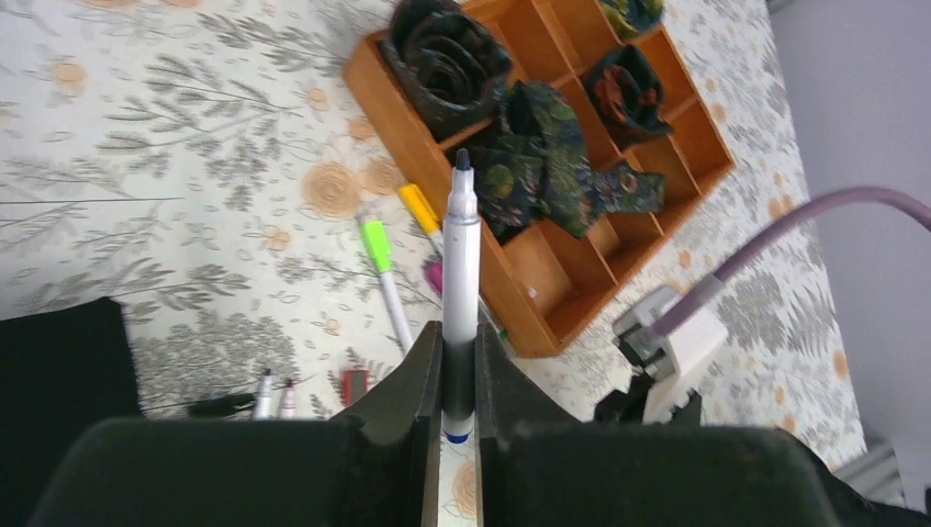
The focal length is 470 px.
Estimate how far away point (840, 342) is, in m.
0.675
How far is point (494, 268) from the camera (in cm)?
34.2
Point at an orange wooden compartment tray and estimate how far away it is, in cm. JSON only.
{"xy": [553, 275], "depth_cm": 41.6}
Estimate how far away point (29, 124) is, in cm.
25.1
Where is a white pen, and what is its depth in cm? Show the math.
Position in the image: (460, 224)
Endpoints: (457, 443), (463, 149)
Apparent size = √((463 - 457)² + (443 - 149)²) = 294 px
Physical size ≈ 7.5 cm
Distance = focal length · physical size / apparent size = 470 · 7.5 / 294 = 12.0 cm
